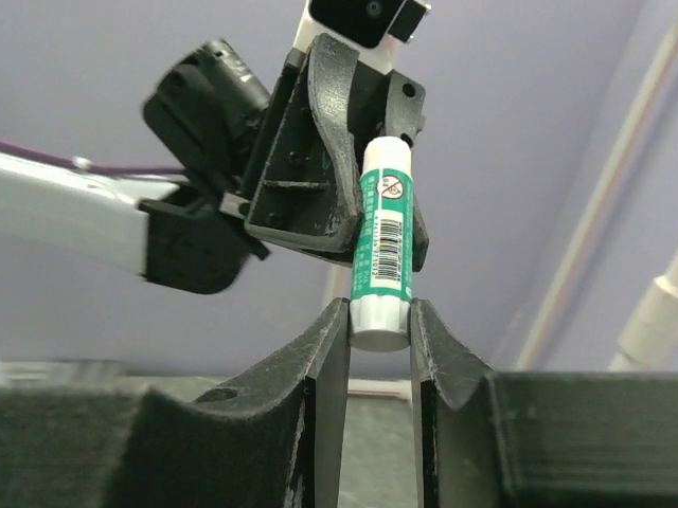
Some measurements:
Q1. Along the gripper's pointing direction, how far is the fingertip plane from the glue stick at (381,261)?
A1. ~8 mm

